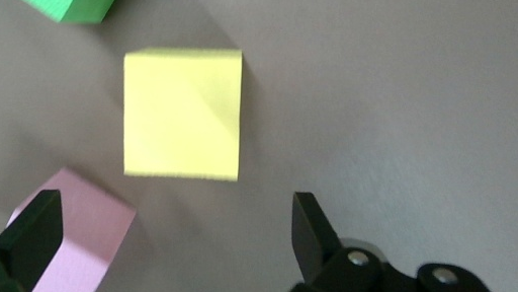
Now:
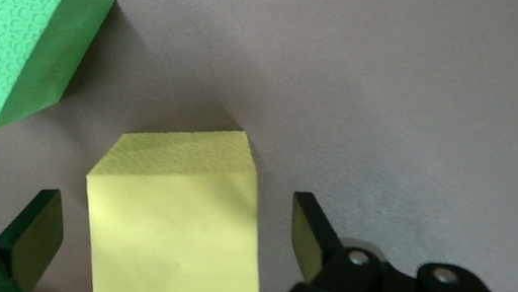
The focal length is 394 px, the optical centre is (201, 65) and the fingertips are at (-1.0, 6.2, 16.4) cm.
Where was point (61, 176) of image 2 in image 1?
[101, 78]
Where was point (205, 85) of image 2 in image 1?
[212, 14]
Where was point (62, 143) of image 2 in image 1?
[102, 53]
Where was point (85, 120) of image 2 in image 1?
[120, 37]
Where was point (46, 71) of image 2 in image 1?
out of view
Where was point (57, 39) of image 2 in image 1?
out of view
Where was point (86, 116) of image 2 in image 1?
[120, 34]
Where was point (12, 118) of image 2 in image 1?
[74, 16]
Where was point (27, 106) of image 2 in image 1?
[84, 12]
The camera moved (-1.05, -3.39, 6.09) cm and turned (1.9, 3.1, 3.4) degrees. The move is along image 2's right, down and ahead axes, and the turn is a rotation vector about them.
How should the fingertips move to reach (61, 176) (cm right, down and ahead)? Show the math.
Match in image 1: (101, 78)
Lens distortion: small
Without the rotation = (101, 78) rotated by (-1.9, -3.1, -3.4) degrees = (79, 98)
Shift in y = 98 − 176 = -78 px
Pixels from centre = 98 − 65 = 33 px
Depth = (focal length × move down − pixels from centre × move ahead) ÷ shift = (394 × (-3.39) − 33 × 6.09) ÷ (-78) = (-1335.66 − 200.97) ÷ (-78) = -1536.63 ÷ (-78) = 19.7 cm
Right of the camera = (x − centre x) × depth ÷ focal length = (61 − 201) × 19.7 ÷ 394 = -7.0 cm
Down from the camera = (y − centre y) × depth ÷ focal length = (176 − 65) × 19.7 ÷ 394 = 5.5 cm
Offset = (right, down, depth) − fingertips = (-7.0, 5.5, 19.7) − (-1.0, 6.2, 16.4) = (-6.0, -0.7, 3.3) cm
Between the fingers? no
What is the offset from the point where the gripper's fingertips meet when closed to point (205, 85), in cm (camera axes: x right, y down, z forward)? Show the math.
Match in image 1: (212, 14)
Lens distortion: small
Without the rotation = (212, 14) rotated by (-1.9, -3.1, -3.4) degrees = (188, 27)
Shift in y = 27 − 85 = -58 px
Pixels from centre = 27 − 65 = -38 px
Depth = (focal length × move down − pixels from centre × move ahead) ÷ shift = (394 × (-3.39) − (-38) × 6.09) ÷ (-58) = (-1335.66 − (-231.42)) ÷ (-58) = -1104.24 ÷ (-58) = 19.0 cm
Right of the camera = (x − centre x) × depth ÷ focal length = (205 − 201) × 19.0 ÷ 394 = 0.2 cm
Down from the camera = (y − centre y) × depth ÷ focal length = (85 − 65) × 19.0 ÷ 394 = 1.0 cm
Offset = (right, down, depth) − fingertips = (0.2, 1.0, 19.0) − (-1.0, 6.2, 16.4) = (1.2, -5.2, 2.6) cm
Between the fingers? no
